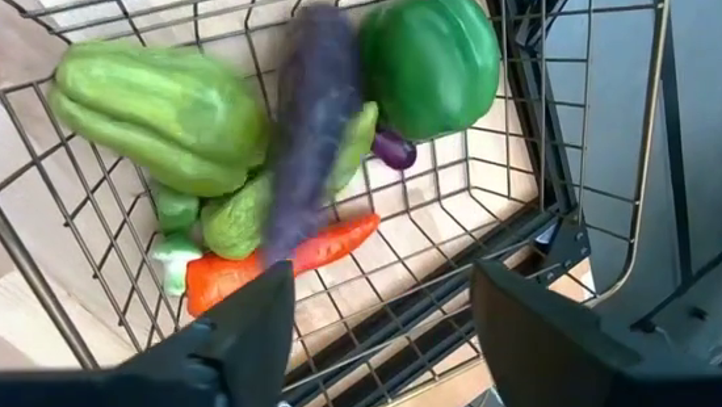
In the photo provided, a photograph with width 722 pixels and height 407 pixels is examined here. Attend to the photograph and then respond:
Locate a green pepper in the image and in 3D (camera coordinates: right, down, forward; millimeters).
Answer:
(433, 57), at (38, -77, 227)

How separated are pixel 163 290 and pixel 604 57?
1.63m

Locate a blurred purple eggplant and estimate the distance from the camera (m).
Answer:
(314, 121), 0.228 m

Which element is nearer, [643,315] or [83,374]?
[83,374]

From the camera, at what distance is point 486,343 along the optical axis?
0.10 metres

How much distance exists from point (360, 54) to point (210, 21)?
0.284 ft

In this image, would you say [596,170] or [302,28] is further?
[596,170]

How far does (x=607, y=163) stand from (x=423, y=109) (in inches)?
65.99

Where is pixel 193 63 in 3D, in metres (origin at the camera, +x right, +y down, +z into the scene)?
(-0.077, -0.064, 0.192)

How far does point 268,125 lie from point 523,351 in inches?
7.44

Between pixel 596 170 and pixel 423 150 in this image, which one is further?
pixel 596 170

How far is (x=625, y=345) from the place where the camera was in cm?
6.5

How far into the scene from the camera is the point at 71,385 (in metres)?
0.03

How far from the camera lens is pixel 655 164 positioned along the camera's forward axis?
1.75 meters

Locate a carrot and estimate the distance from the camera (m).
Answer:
(223, 280), 0.255 m

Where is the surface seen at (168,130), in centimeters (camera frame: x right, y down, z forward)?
(-8.9, -3.4, 19.4)

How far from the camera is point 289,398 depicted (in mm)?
329

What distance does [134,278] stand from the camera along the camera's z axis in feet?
0.80

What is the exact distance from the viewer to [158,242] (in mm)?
263

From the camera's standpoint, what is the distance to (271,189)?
23.3 centimetres
